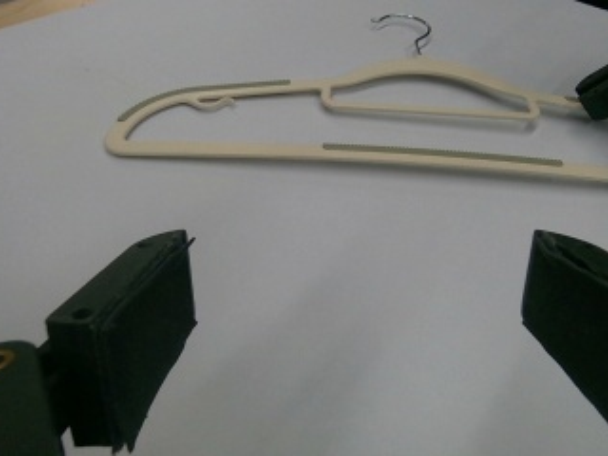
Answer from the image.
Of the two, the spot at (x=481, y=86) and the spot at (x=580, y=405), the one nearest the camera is the spot at (x=580, y=405).
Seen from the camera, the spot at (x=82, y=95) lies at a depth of 0.288m.
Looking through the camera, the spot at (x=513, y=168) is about 0.258m away.
